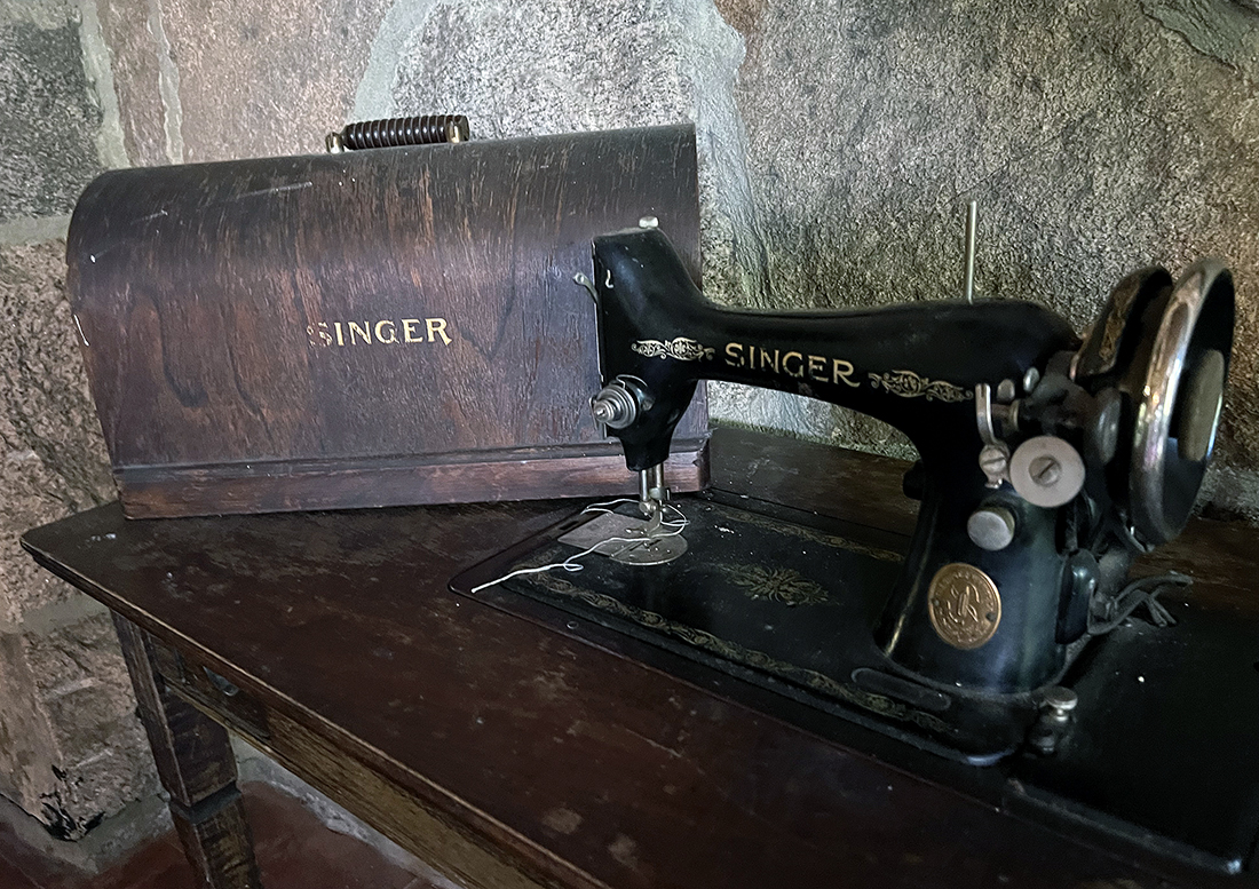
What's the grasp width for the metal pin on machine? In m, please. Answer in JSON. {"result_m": 0.004}
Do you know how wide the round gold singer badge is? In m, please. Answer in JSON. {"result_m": 0.036}
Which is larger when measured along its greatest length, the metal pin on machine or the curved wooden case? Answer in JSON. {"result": "curved wooden case"}
